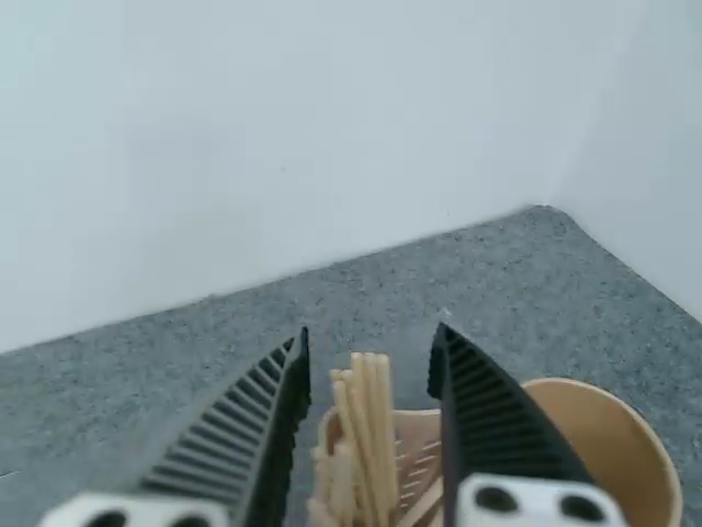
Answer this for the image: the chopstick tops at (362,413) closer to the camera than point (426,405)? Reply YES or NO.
YES

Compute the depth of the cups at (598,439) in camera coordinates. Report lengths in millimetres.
233 millimetres

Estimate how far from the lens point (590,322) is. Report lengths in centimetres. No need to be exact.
55 centimetres

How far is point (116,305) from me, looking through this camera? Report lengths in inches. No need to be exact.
17 inches

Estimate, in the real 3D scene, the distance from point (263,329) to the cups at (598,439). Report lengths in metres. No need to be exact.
0.30 metres

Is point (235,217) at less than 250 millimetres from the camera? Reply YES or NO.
NO

